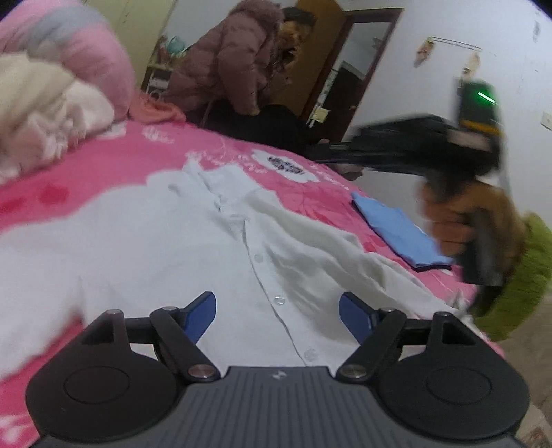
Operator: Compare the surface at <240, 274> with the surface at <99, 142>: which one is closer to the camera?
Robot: surface at <240, 274>
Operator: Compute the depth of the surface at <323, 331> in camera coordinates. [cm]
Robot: 24.6
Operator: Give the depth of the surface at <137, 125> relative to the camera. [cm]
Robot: 58.8
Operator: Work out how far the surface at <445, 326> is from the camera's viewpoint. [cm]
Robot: 7.7
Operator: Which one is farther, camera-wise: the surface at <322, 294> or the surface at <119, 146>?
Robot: surface at <119, 146>
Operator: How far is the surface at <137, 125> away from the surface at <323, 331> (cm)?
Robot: 68.2
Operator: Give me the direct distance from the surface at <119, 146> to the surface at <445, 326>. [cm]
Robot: 57.7
